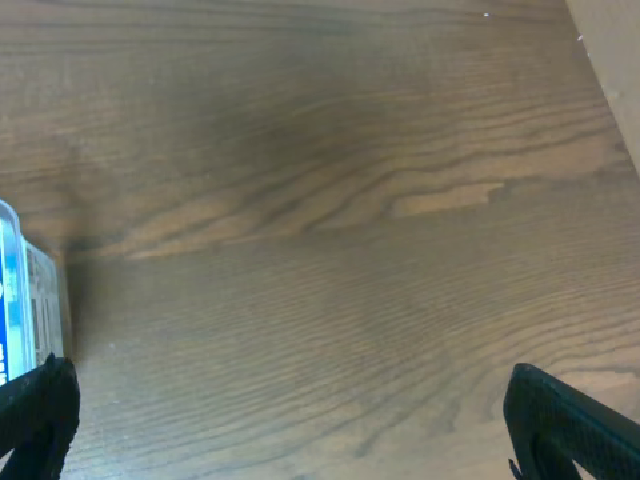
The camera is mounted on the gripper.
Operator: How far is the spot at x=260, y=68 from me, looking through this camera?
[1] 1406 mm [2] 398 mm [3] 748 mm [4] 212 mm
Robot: 2
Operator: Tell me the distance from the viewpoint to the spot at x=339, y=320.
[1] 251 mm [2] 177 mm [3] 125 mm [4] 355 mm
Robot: 4
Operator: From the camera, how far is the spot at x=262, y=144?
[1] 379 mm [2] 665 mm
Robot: 1
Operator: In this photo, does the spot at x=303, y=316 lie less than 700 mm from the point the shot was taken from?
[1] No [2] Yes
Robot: 2
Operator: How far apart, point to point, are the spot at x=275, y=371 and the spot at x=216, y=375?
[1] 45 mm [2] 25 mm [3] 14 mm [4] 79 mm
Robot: 1
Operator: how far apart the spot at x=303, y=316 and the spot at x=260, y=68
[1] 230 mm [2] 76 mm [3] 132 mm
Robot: 1
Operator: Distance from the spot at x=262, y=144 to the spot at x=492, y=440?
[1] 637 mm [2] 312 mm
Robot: 2
